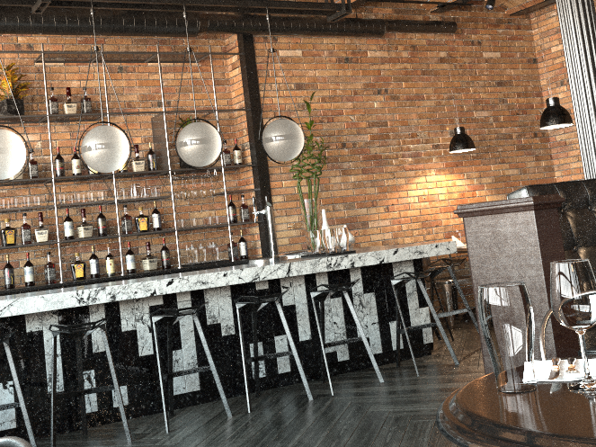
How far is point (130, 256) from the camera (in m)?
7.458
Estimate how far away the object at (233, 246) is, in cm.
798.5
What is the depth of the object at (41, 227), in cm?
715.2
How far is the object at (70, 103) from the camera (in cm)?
746.3
